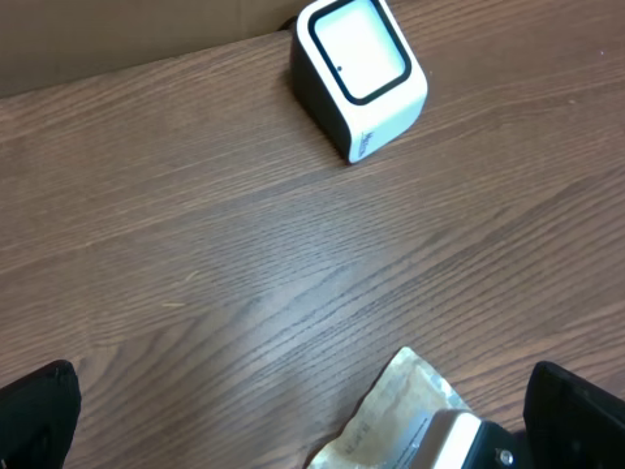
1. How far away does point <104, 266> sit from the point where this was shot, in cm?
35.3
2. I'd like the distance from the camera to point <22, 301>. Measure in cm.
33.6
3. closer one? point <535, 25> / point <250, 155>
point <250, 155>
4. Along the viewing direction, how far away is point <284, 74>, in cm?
42.9
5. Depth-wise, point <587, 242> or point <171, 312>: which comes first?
point <171, 312>
